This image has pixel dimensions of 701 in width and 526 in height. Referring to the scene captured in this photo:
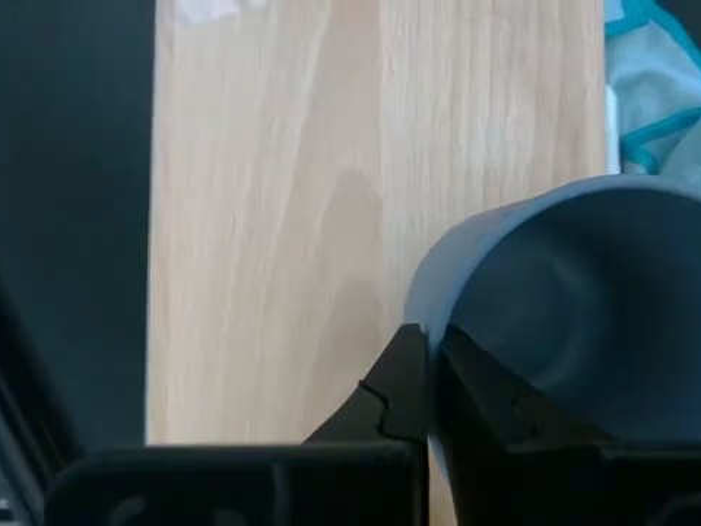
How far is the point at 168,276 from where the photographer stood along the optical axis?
0.731 feet

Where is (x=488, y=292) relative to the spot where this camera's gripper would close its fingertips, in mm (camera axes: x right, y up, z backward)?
(29, 10, -53)

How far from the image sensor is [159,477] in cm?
3.6

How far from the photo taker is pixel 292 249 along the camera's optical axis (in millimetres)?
212

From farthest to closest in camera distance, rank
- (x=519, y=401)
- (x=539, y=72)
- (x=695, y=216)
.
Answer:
(x=539, y=72) → (x=695, y=216) → (x=519, y=401)

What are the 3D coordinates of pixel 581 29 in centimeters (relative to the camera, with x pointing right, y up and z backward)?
(9.8, 9.9, -19.3)

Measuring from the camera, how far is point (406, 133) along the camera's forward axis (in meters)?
0.205

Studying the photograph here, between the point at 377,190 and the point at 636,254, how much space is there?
10.9 cm

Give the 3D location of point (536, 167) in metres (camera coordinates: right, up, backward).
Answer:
(0.078, 0.040, -0.193)

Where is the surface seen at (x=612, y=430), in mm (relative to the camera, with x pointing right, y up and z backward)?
(76, -48, -130)

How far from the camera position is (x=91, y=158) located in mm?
280

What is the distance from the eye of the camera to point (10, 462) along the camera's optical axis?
25.3 centimetres

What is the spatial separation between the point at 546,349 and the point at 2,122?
1.067ft

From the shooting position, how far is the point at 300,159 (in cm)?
21.4

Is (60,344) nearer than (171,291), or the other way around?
(171,291)

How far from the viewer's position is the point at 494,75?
0.652ft

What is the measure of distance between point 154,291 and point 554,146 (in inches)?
7.38

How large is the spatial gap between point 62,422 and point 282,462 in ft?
0.960

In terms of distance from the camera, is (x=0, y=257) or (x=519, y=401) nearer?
(x=519, y=401)

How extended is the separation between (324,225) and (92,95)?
6.82 inches

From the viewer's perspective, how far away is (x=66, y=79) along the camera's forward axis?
286mm

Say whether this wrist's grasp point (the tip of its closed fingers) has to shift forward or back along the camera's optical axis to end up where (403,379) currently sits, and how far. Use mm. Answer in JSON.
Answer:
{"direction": "back", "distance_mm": 32}

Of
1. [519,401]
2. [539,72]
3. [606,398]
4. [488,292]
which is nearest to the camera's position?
[519,401]

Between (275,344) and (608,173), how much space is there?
16.6 cm

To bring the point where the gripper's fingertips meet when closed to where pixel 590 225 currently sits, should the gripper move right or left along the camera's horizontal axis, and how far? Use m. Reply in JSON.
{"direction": "right", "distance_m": 0.051}

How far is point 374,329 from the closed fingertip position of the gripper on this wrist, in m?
0.096

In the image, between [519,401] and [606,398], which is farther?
[606,398]
